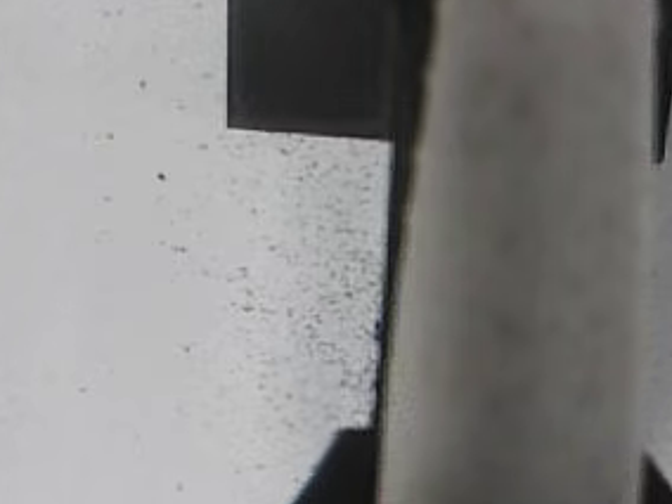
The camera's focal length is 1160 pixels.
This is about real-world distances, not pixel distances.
Prompt: How far apart, point to point, are point <150, 169> and point <41, 322>?
Response: 38 millimeters

Prompt: need distance point <273, 460> to point <654, 502>
Response: 152 millimeters

Prompt: Is point <107, 197> more remote from the camera than point <654, 502>? True or false?
Response: True

Prompt: Judge whether point <150, 169> lies more than 130 millimeters away from the camera. True or false?
Response: True

Prompt: I'd like the distance from the camera to point <273, 460>.
Response: 241 millimeters

Prompt: Point <57, 183> is how far from the camera?
Response: 221 millimeters

Prompt: Let me know the depth of point <233, 292>.
Response: 227 millimeters

Prompt: Distance of point <41, 322> from the lens?
Response: 232 millimeters

